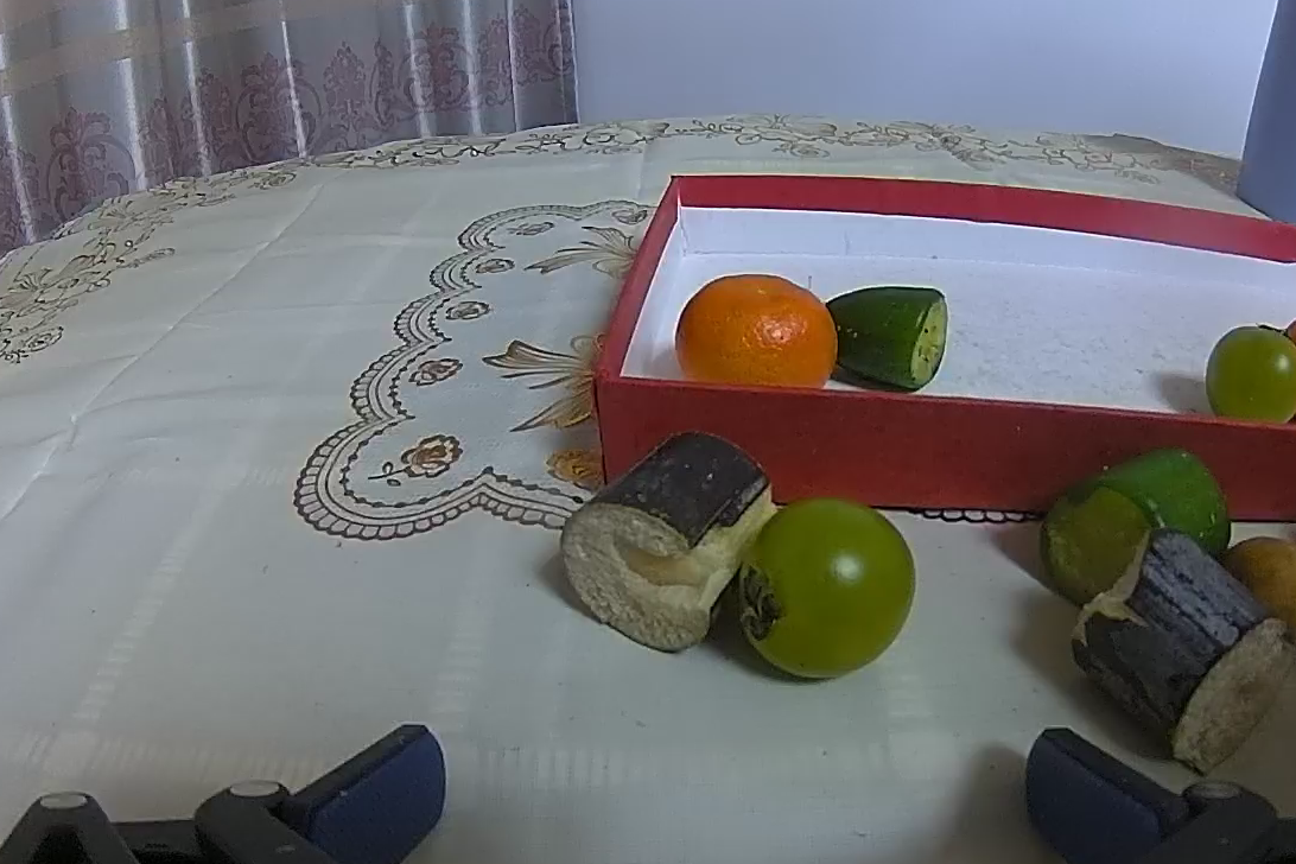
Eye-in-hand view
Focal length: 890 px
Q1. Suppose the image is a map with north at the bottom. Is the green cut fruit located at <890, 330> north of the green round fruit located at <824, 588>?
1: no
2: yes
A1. 1: no

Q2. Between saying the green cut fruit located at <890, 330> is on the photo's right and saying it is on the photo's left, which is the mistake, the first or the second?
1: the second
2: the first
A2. 1: the second

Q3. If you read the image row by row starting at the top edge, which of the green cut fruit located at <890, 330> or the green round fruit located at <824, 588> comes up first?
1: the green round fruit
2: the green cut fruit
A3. 2: the green cut fruit

